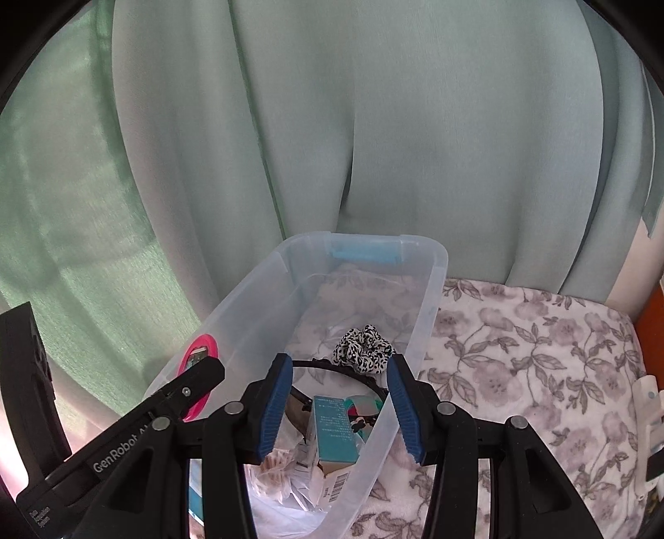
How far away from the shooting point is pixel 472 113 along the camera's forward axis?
206 mm

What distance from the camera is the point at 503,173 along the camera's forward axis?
248 millimetres

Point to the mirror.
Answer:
(198,354)

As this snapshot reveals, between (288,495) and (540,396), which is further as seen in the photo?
(540,396)

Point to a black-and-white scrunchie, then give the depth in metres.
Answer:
[365, 350], 0.332 metres

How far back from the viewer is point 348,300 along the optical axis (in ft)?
1.475

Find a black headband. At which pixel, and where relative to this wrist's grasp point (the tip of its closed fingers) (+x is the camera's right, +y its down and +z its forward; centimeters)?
(332, 367), offset (-0.6, 6.2, 19.3)

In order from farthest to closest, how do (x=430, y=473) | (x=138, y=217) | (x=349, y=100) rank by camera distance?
(x=349, y=100), (x=138, y=217), (x=430, y=473)

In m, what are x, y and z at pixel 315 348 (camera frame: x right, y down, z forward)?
(-0.033, 0.088, 0.390)

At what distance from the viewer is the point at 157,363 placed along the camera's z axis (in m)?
0.339

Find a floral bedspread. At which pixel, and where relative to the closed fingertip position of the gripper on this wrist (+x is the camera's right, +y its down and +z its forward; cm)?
(519, 373), offset (24.2, 7.2, 13.4)

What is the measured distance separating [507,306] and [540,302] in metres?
0.067

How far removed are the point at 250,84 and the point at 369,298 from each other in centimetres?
39.0

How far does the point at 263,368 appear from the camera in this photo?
0.344m

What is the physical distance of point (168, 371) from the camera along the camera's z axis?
0.195 metres

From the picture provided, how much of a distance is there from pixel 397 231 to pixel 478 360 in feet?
0.754

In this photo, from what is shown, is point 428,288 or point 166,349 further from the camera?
point 166,349

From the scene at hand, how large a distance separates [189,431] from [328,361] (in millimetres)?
266

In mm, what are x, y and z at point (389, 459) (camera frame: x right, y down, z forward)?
(60, 188, 238)

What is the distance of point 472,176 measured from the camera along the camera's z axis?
26.7cm

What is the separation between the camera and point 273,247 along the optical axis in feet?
1.236
